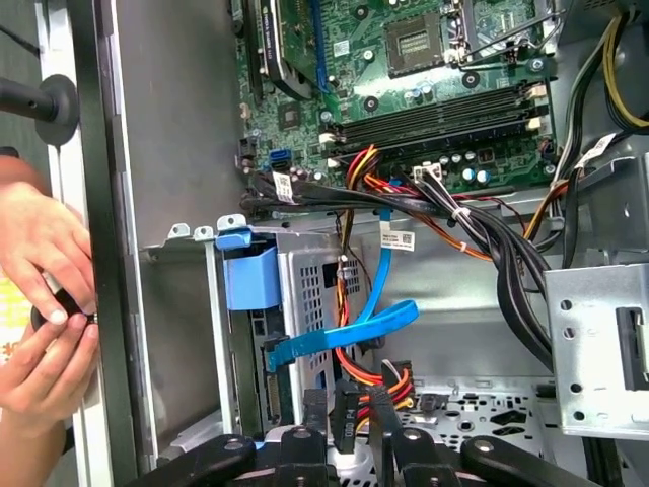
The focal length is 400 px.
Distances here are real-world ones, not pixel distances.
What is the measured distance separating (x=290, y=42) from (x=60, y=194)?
36.7 centimetres

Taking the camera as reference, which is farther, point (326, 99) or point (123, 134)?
point (326, 99)

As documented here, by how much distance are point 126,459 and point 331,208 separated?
0.603 ft

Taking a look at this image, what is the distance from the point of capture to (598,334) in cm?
14.1

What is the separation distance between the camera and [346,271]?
27.8cm

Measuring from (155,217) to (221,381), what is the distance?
0.109 meters

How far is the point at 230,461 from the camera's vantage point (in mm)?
98

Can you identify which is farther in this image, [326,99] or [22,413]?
[22,413]

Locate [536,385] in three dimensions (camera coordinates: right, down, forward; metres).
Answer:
(0.156, 0.100, 0.290)

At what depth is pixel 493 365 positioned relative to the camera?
0.303 m

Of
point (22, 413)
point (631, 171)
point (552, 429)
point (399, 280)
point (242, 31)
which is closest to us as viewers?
point (631, 171)

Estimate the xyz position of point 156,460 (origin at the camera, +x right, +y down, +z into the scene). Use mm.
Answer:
(-87, 111, 208)

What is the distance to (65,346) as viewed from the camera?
41.1cm

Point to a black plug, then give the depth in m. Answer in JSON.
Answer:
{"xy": [344, 415], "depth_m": 0.162}

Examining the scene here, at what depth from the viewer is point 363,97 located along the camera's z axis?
32.0 centimetres

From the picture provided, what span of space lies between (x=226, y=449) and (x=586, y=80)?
0.970 feet

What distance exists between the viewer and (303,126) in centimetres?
34.0

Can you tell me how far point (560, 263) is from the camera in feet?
0.779
